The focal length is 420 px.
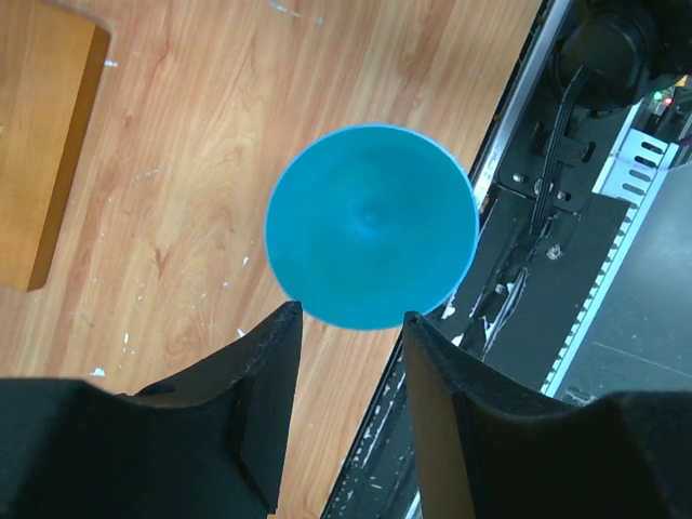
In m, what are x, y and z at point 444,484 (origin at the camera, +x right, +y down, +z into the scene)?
(0.017, 0.042, 0.079)

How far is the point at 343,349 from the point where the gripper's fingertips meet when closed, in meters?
0.205

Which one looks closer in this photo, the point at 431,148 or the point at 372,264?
the point at 431,148

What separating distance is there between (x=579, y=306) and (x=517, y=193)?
102 millimetres

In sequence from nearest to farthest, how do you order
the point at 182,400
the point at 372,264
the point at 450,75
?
the point at 182,400 → the point at 372,264 → the point at 450,75

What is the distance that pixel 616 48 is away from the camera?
0.195 metres

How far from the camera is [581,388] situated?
0.343 meters

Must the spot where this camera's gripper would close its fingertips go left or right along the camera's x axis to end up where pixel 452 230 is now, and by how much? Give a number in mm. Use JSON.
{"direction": "right", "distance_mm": 43}

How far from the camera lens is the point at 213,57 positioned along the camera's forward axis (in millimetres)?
316

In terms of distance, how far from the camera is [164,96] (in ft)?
1.058

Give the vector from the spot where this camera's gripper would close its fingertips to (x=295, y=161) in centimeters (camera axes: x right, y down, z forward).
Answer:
(-2.1, -5.8, 1.4)

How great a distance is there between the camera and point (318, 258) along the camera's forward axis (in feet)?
0.648

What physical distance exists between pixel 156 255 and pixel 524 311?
11.79 inches

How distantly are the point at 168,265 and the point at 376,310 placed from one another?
8.97 inches

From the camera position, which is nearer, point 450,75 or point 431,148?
point 431,148

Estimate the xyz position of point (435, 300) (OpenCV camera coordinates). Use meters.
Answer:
(0.034, 0.015, 0.174)

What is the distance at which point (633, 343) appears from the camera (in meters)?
0.335

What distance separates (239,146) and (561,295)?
0.907 feet

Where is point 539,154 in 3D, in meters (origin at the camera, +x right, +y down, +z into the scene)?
(0.139, -0.082, 0.313)

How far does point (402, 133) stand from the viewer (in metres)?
0.163

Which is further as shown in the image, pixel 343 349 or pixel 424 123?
pixel 343 349

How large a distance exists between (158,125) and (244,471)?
317 millimetres

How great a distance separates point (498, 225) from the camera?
327 mm

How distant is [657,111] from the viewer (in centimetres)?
31.2

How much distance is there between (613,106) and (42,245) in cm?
42.9

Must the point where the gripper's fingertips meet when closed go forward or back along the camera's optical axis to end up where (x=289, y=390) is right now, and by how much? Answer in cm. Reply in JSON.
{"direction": "back", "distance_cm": 2.2}

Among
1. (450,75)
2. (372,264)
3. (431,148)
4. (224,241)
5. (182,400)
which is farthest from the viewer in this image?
(224,241)
